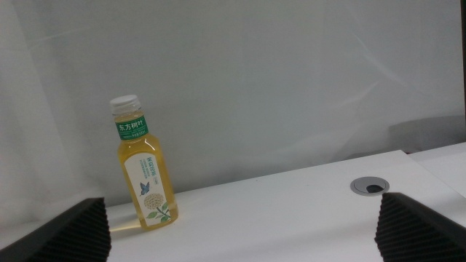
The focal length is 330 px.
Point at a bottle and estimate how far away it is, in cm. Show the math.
Position in the image: (140, 151)
Edge pixels: (122, 96), (162, 226)
Span in the image = sqrt((162 - 122)^2 + (226 - 96)^2) = 136 px
True span: about 21.3 cm
Depth = focal length * true span / span in the image = 330 * 21.3 / 136 = 51.7 cm
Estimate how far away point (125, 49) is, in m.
0.547
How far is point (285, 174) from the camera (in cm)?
62.2
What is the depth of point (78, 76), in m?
0.555
